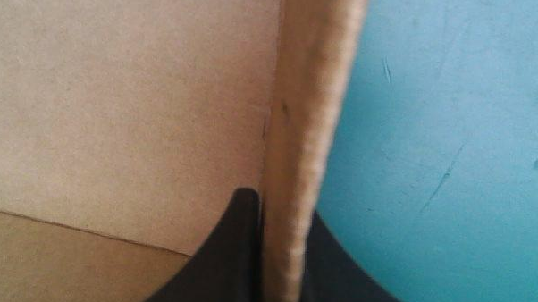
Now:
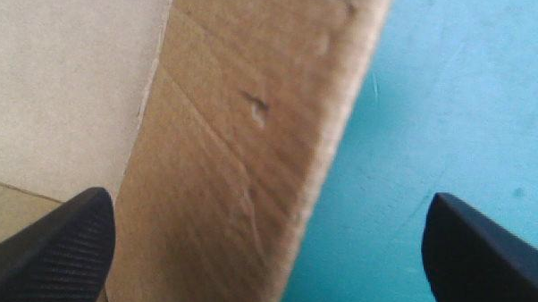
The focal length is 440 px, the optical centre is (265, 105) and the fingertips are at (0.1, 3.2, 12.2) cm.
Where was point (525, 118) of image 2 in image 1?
[534, 90]
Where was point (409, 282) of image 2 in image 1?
[439, 261]
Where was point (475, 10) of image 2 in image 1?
out of view
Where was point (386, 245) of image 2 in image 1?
[411, 225]
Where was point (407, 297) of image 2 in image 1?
[438, 275]
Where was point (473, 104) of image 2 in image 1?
[482, 81]
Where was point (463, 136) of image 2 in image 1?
[476, 112]
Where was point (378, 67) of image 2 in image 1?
[387, 51]
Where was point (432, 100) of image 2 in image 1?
[441, 80]
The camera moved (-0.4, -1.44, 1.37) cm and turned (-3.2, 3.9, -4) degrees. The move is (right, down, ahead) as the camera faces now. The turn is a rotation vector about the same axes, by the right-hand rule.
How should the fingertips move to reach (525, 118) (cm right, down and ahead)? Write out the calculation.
Match in image 1: (534, 90)
Lens distortion: small
Without the rotation = (534, 90) rotated by (3.2, -3.9, 4) degrees = (496, 84)
Disparity in y = 84 - 118 = -34 px
Pixels from centre = 84 - 105 = -21 px
Depth = (focal length · move down - pixels from centre · move ahead) / disparity = (440 · (-1.44) - (-21) · 1.37) / (-34) = (-633.6 - (-28.77)) / (-34) = -604.83 / (-34) = 17.8 cm
Right of the camera = (x - centre x) · depth / focal length = (525 - 265) · 17.8 / 440 = 10.5 cm
Down from the camera = (y - centre y) · depth / focal length = (118 - 105) · 17.8 / 440 = 0.5 cm
From the fingertips = (right, down, depth) - fingertips = (10.5, 0.5, 17.8) - (0.1, 3.2, 12.2) = (10.4, -2.7, 5.6) cm
If I closed now, would that point be between the fingertips? no
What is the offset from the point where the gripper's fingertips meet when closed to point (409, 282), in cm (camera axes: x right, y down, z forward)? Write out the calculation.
Match in image 1: (439, 261)
Lens distortion: small
Without the rotation = (439, 261) rotated by (3.2, -3.9, 4) degrees = (393, 241)
Disparity in y = 241 - 282 = -41 px
Pixels from centre = 241 - 105 = 136 px
Depth = (focal length · move down - pixels from centre · move ahead) / disparity = (440 · (-1.44) - 136 · 1.37) / (-41) = (-633.6 - 186.32) / (-41) = -819.92 / (-41) = 20.0 cm
Right of the camera = (x - centre x) · depth / focal length = (409 - 265) · 20.0 / 440 = 6.5 cm
Down from the camera = (y - centre y) · depth / focal length = (282 - 105) · 20.0 / 440 = 8.0 cm
From the fingertips = (right, down, depth) - fingertips = (6.5, 8.0, 20.0) - (0.1, 3.2, 12.2) = (6.4, 4.8, 7.8) cm
If I closed now, would that point be between the fingertips? no
